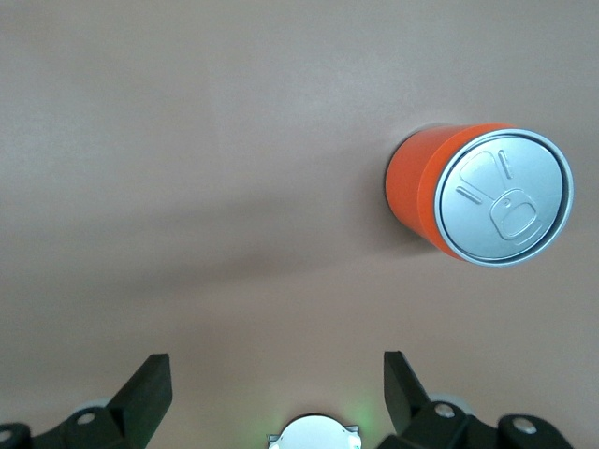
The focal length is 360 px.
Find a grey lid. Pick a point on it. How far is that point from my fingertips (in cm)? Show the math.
Where the fingertips would meet: at (278, 357), depth ≈ 16.4 cm
Grey lid: at (504, 195), depth ≈ 42.5 cm
Ahead = object depth − fingertip depth = 42.5 − 16.4 = 26.1 cm
Right of the fingertips ≈ 24.9 cm
Down from the fingertips ≈ -9.5 cm
Total distance = √(ahead² + right² + down²) = √(26.1² + 24.9² + (-9.5)²) = 37.3 cm
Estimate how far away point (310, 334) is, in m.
0.678
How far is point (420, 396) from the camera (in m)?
0.113
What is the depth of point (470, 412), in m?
0.724
